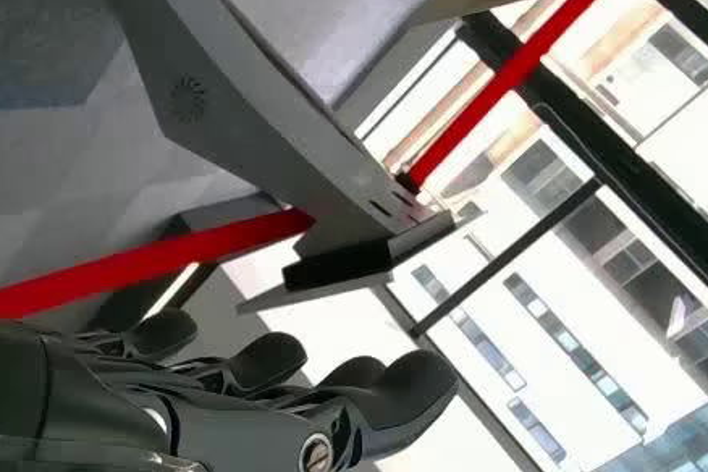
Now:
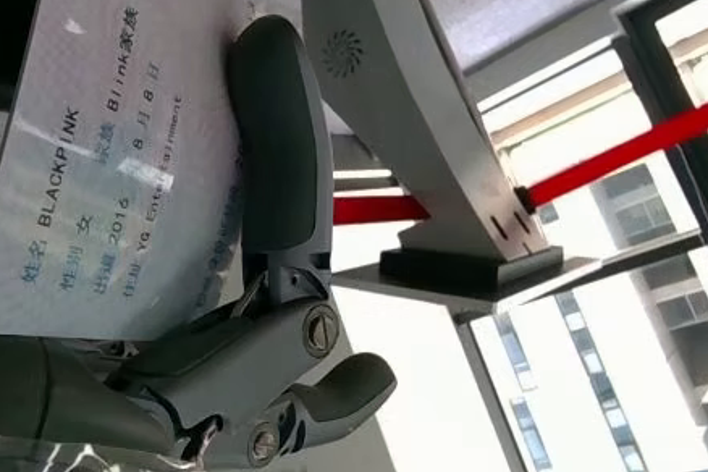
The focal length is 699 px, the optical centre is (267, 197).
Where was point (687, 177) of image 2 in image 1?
[568, 133]
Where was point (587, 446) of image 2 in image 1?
[593, 423]
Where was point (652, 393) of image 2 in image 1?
[630, 351]
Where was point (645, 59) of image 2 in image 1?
[494, 42]
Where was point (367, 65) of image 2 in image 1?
[215, 104]
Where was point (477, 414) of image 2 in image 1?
[475, 428]
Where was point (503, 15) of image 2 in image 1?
[358, 45]
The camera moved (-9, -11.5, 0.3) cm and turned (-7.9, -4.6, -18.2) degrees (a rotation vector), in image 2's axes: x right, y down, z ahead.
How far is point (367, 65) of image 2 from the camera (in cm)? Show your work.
Match in image 1: (215, 104)
Lens distortion: small
With the camera's turn undone = (215, 104) rotated by (7.9, 4.6, 18.2) degrees = (318, 2)
Parallax in y = 2 − 65 = -63 px
Pixels from centre = 2 − 197 = -195 px
Depth = (focal length × move down − pixels from centre × move ahead) / parallax = (699 × (-11.5) − (-195) × 0.3) / (-63) = (-8038.5 − (-58.5)) / (-63) = -7980 / (-63) = 126.7 cm
